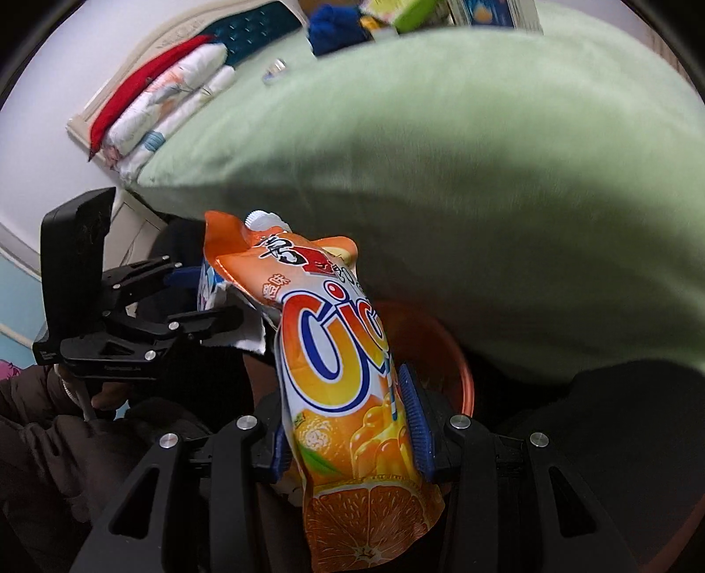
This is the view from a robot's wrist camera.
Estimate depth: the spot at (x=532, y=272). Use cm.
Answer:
15.8
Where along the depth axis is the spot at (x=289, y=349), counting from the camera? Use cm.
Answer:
8.1
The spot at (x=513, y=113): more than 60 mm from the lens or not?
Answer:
Yes.
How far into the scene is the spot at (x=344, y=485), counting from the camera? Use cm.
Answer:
6.5
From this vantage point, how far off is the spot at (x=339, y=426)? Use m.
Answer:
0.072
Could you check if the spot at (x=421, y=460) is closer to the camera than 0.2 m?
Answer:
Yes.
